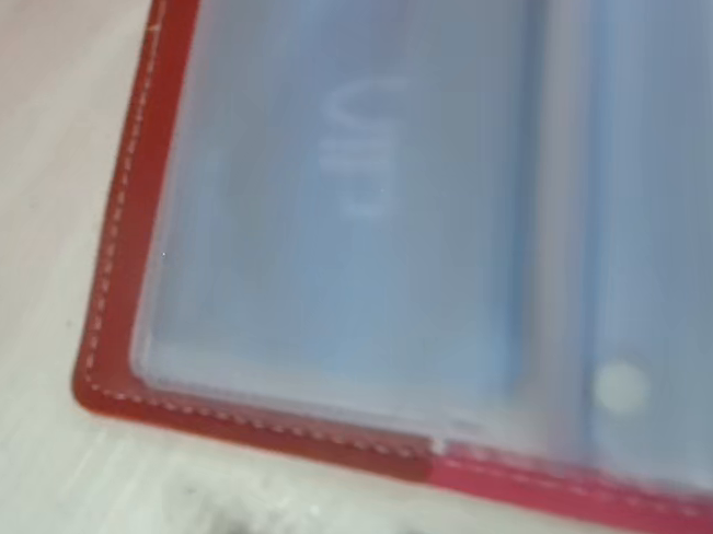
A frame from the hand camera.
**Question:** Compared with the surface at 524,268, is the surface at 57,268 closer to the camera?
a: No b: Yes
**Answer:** a

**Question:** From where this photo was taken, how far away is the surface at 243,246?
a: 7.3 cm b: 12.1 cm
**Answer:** b

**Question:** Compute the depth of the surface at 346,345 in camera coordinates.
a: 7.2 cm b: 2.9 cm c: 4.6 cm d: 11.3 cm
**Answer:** d

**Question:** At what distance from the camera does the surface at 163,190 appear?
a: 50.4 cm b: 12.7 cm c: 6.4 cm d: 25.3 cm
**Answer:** b

